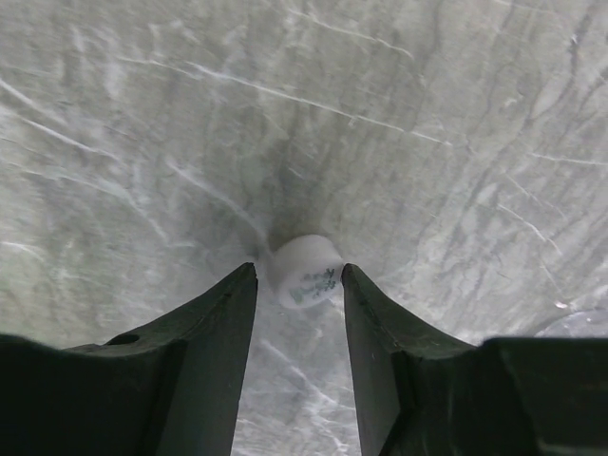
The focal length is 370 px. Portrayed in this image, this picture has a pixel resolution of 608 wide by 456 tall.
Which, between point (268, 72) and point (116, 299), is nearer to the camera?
point (268, 72)

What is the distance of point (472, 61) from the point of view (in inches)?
4.49

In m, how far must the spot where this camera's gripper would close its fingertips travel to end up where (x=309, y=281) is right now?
0.007

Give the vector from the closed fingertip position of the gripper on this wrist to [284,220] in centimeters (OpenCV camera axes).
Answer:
(-0.5, -2.0, -0.4)

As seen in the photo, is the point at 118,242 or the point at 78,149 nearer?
the point at 78,149

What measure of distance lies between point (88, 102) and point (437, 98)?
0.356ft

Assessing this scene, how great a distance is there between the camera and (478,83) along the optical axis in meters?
0.12

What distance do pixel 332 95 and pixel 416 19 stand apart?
3.2cm

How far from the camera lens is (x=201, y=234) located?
0.477ft

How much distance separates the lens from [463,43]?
4.36 inches

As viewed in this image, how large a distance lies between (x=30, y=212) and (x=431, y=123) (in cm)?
14.5

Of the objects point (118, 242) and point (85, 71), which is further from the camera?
point (118, 242)

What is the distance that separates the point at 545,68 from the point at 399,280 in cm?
9.8

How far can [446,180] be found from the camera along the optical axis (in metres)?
0.14

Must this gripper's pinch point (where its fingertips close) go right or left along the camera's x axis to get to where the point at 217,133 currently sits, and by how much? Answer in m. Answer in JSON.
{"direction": "left", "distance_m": 0.025}

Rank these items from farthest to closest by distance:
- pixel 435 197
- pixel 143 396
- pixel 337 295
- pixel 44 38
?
pixel 337 295 > pixel 435 197 > pixel 44 38 > pixel 143 396

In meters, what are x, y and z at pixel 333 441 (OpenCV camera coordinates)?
(0.016, 0.156, 0.268)

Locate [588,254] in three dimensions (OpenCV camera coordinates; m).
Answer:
(0.129, 0.013, 0.171)

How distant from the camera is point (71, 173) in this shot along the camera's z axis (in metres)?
0.12

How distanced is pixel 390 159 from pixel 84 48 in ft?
0.33

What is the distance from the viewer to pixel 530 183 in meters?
0.14

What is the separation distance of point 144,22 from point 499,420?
0.12 metres

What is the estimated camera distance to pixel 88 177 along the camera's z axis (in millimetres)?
127

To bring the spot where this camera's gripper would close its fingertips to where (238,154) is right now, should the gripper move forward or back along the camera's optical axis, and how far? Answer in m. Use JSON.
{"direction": "back", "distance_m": 0.023}

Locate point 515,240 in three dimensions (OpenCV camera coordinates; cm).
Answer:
(8.9, 0.7, 16.2)

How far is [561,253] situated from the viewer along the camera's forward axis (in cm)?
16.9

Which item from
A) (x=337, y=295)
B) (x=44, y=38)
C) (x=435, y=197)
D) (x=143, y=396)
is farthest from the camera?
(x=337, y=295)
